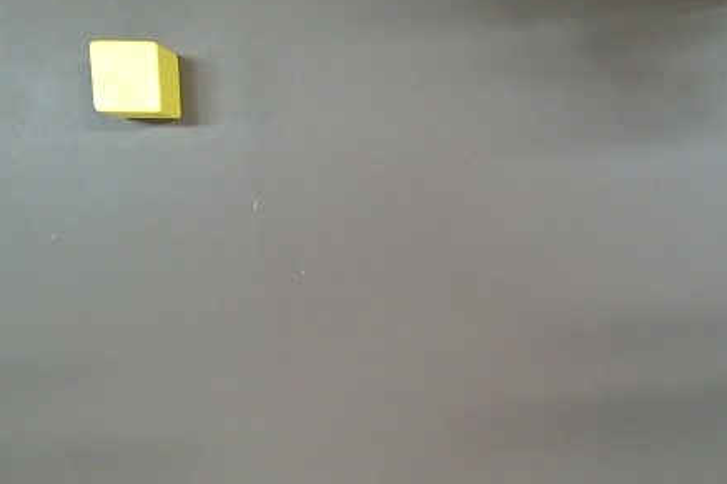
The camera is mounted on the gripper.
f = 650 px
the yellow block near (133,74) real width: 62 millimetres
